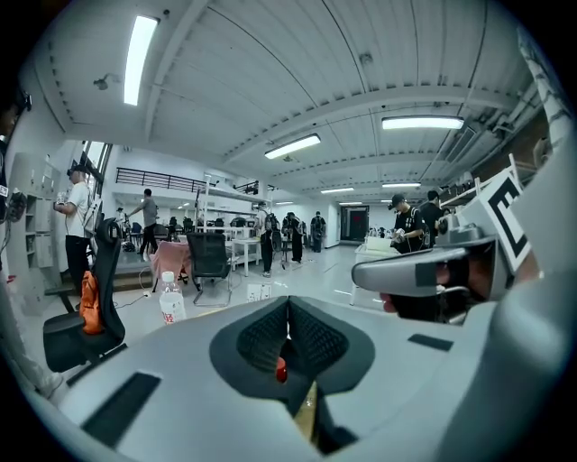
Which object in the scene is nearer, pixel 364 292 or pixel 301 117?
pixel 301 117

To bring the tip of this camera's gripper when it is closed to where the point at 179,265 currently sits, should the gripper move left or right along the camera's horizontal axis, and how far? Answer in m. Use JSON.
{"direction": "left", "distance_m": 1.390}

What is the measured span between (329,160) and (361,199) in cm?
247.6

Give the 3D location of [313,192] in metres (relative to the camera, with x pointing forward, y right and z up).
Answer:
(4.879, 0.923, 1.393)

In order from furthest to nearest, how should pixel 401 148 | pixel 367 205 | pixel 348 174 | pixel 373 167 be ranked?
1. pixel 367 205
2. pixel 348 174
3. pixel 373 167
4. pixel 401 148

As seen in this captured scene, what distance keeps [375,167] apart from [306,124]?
2685mm

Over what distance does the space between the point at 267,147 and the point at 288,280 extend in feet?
9.411

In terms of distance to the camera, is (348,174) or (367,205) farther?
(367,205)

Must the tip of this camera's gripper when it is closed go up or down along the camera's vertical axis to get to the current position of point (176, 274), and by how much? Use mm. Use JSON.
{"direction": "down", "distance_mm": 519}

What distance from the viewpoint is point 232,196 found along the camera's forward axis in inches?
122.46

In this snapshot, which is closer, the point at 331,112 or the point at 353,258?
the point at 331,112

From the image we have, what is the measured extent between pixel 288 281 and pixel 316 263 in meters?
1.565

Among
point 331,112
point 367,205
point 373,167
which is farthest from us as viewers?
point 367,205

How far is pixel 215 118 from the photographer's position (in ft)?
5.749

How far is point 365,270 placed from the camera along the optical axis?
11.2 centimetres

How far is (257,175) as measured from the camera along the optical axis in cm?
397.2

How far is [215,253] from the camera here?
154.2 centimetres

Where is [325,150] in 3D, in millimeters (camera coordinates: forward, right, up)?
(2796, 839, 1833)

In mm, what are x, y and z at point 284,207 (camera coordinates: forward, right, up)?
(5205, -149, 864)

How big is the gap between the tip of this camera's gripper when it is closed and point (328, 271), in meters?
3.367

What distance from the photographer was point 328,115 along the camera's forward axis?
63.09 inches

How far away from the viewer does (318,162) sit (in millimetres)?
3458

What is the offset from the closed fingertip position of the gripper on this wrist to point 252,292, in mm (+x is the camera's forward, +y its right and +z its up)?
(363, -140, -180)

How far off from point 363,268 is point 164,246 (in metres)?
1.931

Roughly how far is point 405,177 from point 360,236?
2.731 m

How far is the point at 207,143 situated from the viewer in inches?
96.58

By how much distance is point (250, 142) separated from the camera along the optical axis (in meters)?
2.468
